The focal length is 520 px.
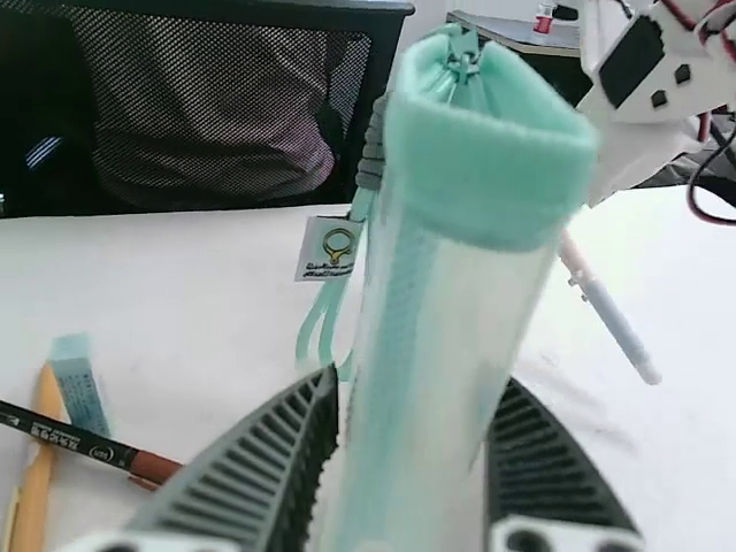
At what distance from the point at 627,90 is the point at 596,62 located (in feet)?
0.072

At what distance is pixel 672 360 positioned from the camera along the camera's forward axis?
34.8 cm

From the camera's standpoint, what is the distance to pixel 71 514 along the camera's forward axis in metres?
0.243

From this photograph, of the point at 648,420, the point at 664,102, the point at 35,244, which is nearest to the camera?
the point at 664,102

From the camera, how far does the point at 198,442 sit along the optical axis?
27.8 cm

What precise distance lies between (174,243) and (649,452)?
0.375 m

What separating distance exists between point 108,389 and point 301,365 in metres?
0.113

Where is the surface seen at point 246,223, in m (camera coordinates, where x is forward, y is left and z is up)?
(0.470, 0.112, 0.049)

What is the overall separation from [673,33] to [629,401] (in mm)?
205

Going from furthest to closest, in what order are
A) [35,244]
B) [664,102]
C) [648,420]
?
1. [35,244]
2. [648,420]
3. [664,102]

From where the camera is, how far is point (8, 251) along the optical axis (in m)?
0.422

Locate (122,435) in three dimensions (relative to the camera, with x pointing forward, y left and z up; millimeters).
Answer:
(281, 134, -85)

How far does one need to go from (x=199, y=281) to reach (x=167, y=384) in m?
0.106

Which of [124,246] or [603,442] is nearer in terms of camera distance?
[603,442]

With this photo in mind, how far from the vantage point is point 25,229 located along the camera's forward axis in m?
0.448

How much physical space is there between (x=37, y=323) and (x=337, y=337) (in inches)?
7.98

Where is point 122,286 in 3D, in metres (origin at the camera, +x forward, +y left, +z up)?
(0.387, 0.184, -0.007)

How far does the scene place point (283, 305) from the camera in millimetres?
375

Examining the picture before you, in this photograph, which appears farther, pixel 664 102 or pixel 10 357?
pixel 10 357

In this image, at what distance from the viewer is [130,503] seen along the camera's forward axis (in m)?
0.249

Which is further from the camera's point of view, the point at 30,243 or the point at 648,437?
the point at 30,243

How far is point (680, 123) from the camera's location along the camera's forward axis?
226 millimetres

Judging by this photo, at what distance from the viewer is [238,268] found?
1.348ft
